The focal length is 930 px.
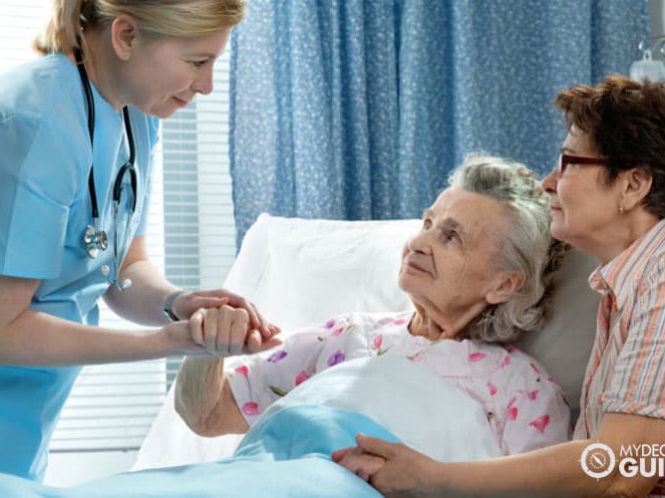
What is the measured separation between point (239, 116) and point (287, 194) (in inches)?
12.0

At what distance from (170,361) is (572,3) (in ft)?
6.20

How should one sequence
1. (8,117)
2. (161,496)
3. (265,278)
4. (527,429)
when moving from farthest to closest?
(265,278)
(527,429)
(8,117)
(161,496)

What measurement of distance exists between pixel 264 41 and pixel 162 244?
0.80m

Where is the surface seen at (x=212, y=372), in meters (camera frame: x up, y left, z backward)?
(-0.25, 0.24, -1.87)

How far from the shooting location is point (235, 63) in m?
3.09

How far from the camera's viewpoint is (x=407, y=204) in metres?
3.12

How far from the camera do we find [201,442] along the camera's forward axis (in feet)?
7.13

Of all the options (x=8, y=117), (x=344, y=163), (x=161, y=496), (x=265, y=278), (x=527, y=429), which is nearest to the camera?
(x=161, y=496)

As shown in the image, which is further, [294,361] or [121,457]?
[121,457]

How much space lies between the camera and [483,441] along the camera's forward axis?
168 cm

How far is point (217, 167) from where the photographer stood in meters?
3.34

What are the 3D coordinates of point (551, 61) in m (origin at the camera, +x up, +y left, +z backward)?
(0.66, -0.77, -3.26)

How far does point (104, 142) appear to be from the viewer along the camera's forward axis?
1596 mm

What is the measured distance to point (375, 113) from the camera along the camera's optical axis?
125 inches

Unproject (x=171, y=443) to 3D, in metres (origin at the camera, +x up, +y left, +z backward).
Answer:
(-0.46, 0.38, -2.18)

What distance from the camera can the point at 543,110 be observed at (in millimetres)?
3298

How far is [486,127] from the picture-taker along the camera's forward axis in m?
3.23

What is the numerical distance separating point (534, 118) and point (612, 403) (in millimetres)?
2051

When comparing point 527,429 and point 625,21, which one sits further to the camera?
point 625,21

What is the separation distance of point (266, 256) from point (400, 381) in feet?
3.04

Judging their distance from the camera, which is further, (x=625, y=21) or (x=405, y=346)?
(x=625, y=21)

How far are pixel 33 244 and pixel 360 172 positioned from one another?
182 centimetres
